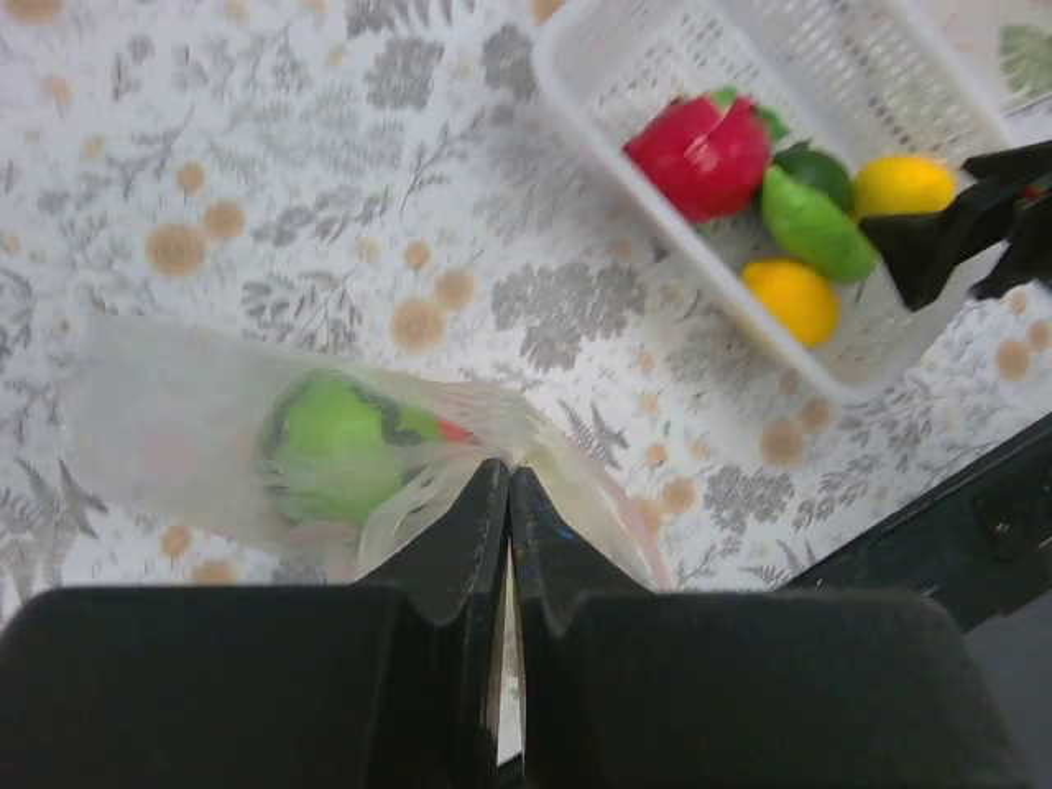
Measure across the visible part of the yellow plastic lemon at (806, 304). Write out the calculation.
Real span ≈ 8.1 cm
Endpoints: (764, 260), (833, 333)
Span in pixels = sqrt((833 - 764)^2 + (333 - 260)^2) = 100 px
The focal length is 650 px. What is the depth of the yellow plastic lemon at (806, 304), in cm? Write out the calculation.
Distance from the camera = focal length * real span / span in pixels = 650 * 8.1 / 100 = 52.6 cm
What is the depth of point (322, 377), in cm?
47.4
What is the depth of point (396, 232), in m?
0.50
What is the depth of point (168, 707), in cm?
3.0
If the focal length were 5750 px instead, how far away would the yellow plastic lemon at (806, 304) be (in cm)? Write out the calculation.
Distance from the camera = focal length * real span / span in pixels = 5750 * 8.1 / 100 = 465.8 cm
